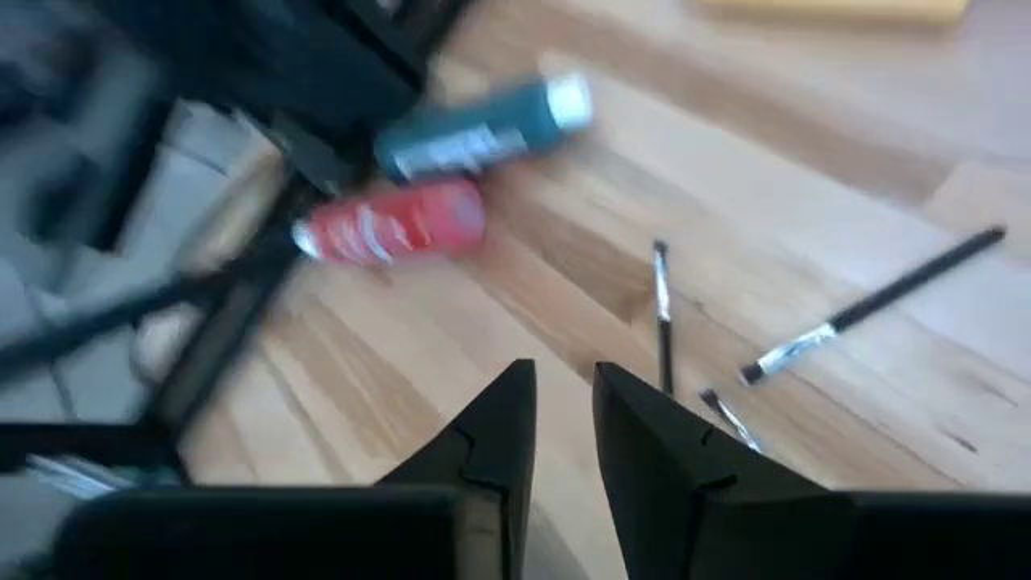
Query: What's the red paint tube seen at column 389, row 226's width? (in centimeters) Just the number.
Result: 5.2
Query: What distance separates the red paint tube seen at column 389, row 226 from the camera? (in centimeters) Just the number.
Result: 37.7
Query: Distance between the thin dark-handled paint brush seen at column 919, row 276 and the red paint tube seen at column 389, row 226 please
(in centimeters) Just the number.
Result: 31.6
